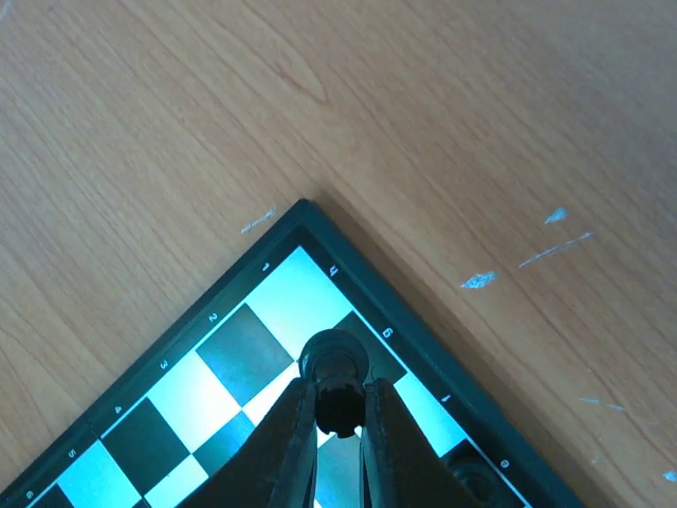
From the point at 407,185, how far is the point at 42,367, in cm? Approximately 20.3 cm.
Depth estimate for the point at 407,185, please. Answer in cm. Approximately 17.2 cm.
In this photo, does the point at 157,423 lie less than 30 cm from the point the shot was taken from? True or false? True.
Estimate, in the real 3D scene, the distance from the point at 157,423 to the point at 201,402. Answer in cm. Approximately 2.4 cm.
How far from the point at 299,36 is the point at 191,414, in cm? Approximately 17.0 cm.
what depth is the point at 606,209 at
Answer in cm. Approximately 15.7 cm.
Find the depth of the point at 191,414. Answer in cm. Approximately 17.5 cm.
